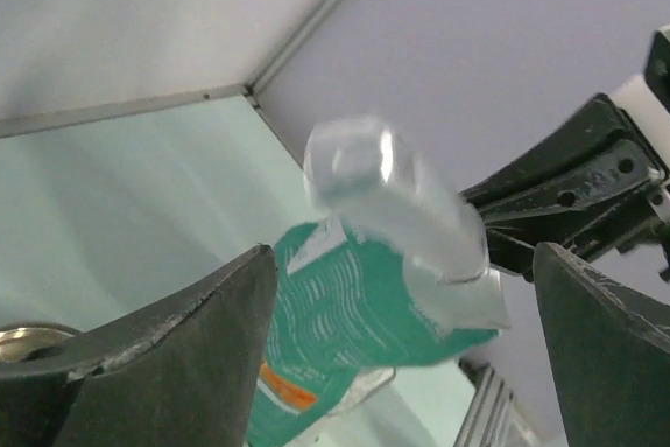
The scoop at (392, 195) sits 13.6 centimeters from the camera.
